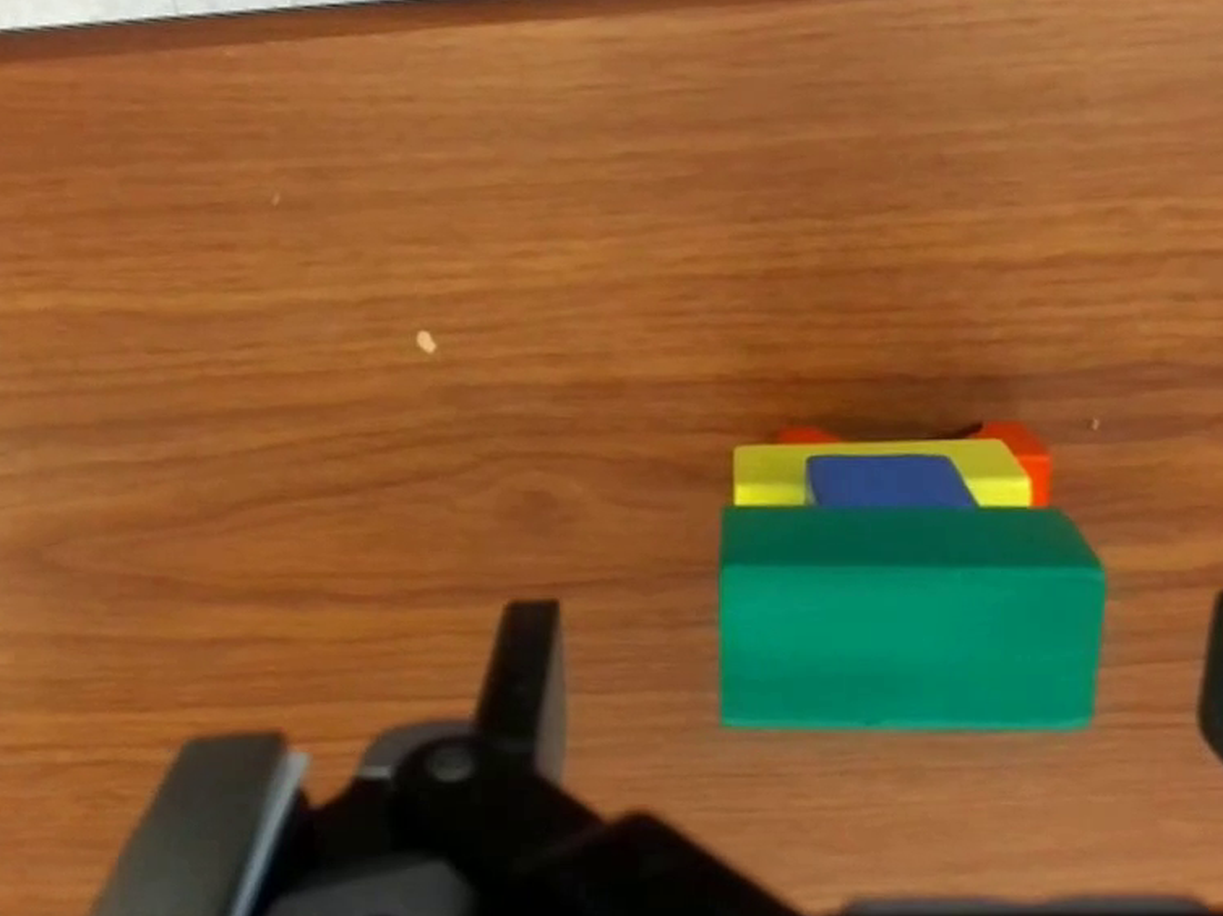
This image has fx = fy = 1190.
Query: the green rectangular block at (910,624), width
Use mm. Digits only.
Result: 37
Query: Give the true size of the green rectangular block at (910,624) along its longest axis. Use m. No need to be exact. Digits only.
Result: 0.06
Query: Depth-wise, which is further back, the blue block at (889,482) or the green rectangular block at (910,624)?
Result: blue block
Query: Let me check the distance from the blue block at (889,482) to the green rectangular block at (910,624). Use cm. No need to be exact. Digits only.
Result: 5
